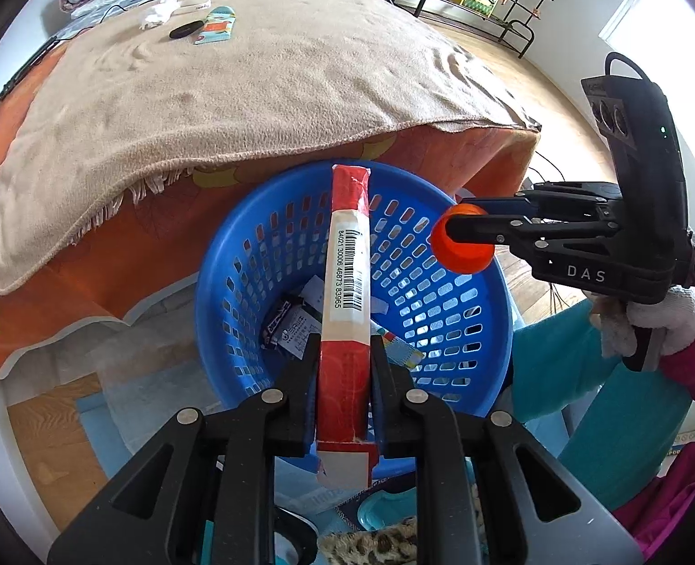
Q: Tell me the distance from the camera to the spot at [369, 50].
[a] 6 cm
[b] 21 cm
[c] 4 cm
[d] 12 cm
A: [b]
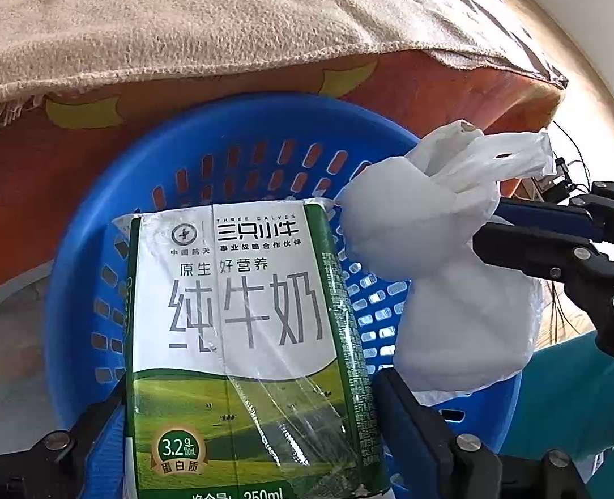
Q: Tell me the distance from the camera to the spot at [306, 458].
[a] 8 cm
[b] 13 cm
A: [a]
